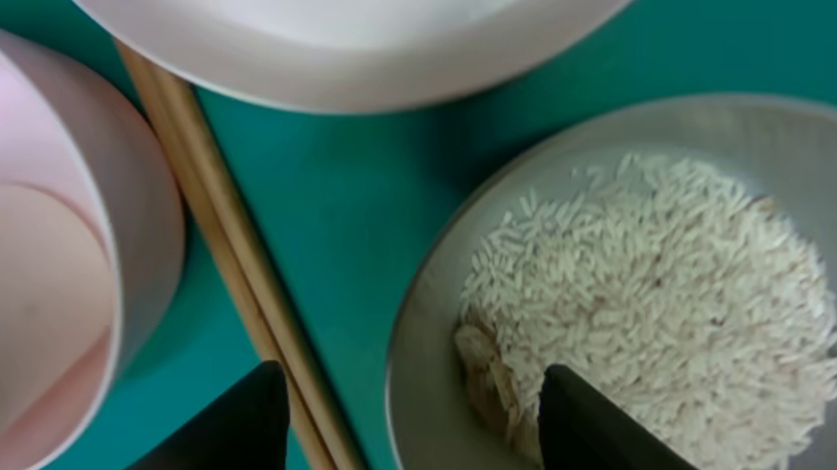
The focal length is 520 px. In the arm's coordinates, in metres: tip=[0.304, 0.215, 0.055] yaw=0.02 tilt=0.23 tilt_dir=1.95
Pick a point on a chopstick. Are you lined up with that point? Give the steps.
Chopstick: pixel (180, 126)
Going straight down, the gripper lands at: (424, 304)
Gap right in the picture ~ -0.069 m
Gap up in the picture ~ 0.043 m
Picture right, in the arm's axes = (cos(yaw), sin(yaw)) = (cos(0.02), sin(0.02)) = (1.000, 0.020)
Picture up, in the arm's axes = (-sin(yaw), cos(yaw)) = (-0.020, 1.000)
Move = gap right * picture right + gap up * picture up = -0.069 * (1.000, 0.020) + 0.043 * (-0.020, 1.000) = (-0.070, 0.042) m
New position = tip + move = (0.304, 0.215) + (-0.070, 0.042) = (0.234, 0.257) m
Length of the move = sqrt((-0.070)**2 + 0.042**2) = 0.082 m
Lined up (within 0.02 m)? 0.082 >= 0.02, so no
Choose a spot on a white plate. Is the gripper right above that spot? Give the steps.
White plate: pixel (346, 13)
Going straight down, the gripper lands at: (424, 304)
Gap right in the picture ~ -0.022 m
Gap up in the picture ~ 0.072 m
Picture right, in the arm's axes = (cos(yaw), sin(yaw)) = (cos(0.02), sin(0.02)) = (1.000, 0.020)
Picture up, in the arm's axes = (-sin(yaw), cos(yaw)) = (-0.020, 1.000)
Move = gap right * picture right + gap up * picture up = -0.022 * (1.000, 0.020) + 0.072 * (-0.020, 1.000) = (-0.023, 0.072) m
New position = tip + move = (0.304, 0.215) + (-0.023, 0.072) = (0.281, 0.287) m
Length of the move = sqrt((-0.023)**2 + 0.072**2) = 0.076 m
Lined up (within 0.02 m)? 0.076 >= 0.02, so no
